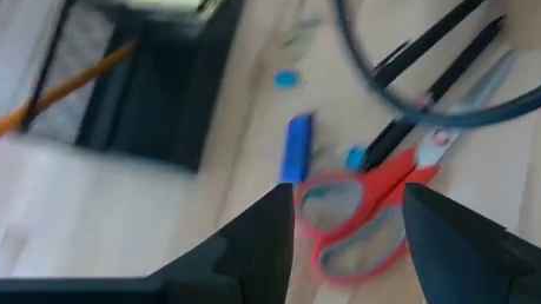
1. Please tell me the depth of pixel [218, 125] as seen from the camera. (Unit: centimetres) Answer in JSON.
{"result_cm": 28.7}
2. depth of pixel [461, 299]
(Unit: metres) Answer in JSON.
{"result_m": 0.070}
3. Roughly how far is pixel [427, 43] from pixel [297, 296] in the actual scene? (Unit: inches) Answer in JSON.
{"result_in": 7.5}
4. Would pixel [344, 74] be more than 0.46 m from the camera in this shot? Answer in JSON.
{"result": false}
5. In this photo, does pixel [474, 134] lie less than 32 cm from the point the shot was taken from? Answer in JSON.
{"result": true}
